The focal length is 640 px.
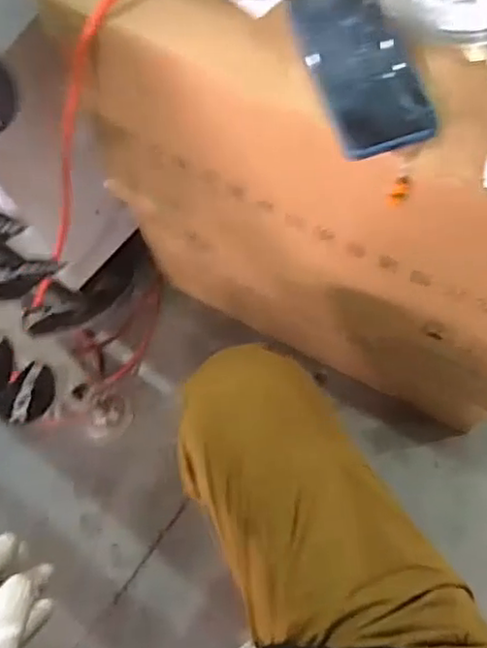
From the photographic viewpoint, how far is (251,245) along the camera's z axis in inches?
29.19

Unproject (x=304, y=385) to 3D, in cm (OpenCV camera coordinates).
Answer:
(5.2, 5.1, 53.3)

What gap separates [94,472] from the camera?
984mm

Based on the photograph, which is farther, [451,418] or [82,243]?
[82,243]

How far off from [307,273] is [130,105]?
0.248 meters

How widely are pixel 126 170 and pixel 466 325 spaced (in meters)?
0.412

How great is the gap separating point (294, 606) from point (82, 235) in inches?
26.57

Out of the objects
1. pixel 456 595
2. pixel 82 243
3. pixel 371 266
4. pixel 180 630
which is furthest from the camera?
pixel 82 243

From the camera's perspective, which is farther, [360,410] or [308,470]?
[360,410]

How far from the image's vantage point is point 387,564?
0.500 metres

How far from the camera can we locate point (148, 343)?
105.8cm

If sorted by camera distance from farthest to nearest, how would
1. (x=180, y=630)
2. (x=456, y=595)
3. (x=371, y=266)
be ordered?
(x=180, y=630) → (x=371, y=266) → (x=456, y=595)

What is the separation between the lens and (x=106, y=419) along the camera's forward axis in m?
1.020

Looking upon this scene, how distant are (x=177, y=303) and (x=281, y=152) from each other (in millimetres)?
529

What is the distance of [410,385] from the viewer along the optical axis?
87.0 centimetres

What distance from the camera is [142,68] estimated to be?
57.4 cm

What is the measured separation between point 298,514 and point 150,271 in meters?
0.652

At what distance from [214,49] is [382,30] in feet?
0.461

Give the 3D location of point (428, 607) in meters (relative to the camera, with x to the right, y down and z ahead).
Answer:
(0.145, 0.222, 0.488)

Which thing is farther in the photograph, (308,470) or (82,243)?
(82,243)

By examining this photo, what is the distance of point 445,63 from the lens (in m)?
0.495

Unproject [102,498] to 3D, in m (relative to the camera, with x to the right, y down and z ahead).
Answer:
(-0.200, 0.252, 0.965)

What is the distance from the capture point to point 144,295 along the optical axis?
1.063 metres
